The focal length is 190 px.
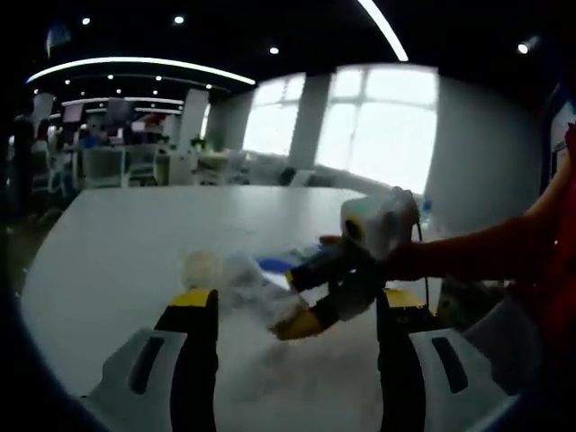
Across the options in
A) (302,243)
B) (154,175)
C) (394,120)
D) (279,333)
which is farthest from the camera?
(154,175)

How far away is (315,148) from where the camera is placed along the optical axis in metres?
3.000

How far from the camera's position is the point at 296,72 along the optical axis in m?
3.153

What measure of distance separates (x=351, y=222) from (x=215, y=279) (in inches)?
8.09

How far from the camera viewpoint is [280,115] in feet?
11.702

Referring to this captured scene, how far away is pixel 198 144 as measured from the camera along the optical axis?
2858mm

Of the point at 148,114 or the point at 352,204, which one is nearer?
the point at 352,204

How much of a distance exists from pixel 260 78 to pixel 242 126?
1.370m

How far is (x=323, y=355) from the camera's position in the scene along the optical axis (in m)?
0.226

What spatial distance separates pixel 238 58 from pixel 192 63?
3.405 feet

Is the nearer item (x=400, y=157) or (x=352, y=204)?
(x=352, y=204)

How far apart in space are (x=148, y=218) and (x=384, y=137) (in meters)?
2.596

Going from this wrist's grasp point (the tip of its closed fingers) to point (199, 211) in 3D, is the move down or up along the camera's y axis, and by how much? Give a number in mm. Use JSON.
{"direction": "up", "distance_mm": 52}

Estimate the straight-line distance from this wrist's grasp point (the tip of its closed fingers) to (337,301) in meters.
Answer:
0.078

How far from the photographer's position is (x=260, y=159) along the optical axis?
255.9 centimetres

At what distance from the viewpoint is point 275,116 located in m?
3.661

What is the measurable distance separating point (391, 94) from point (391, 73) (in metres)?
0.371

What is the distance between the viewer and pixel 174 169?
2.491 m

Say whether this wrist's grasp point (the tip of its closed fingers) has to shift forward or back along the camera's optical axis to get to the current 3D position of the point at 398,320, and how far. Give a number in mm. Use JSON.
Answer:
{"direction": "back", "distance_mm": 54}

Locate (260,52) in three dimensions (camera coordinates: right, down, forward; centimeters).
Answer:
(-72.8, -324.1, 285.3)

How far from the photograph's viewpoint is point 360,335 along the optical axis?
0.889ft

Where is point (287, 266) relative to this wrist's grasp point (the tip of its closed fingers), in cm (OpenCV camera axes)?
(-1.7, 7.8, 30.7)

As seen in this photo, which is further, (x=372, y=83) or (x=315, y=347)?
(x=372, y=83)

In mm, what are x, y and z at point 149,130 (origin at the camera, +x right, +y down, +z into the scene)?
(-4305, -2366, 4019)

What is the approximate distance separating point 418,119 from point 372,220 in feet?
8.182

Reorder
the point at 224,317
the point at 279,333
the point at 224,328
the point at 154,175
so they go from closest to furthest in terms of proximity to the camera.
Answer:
the point at 279,333 < the point at 224,328 < the point at 224,317 < the point at 154,175

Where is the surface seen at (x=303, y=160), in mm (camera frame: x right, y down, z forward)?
(129, -869, 3194)
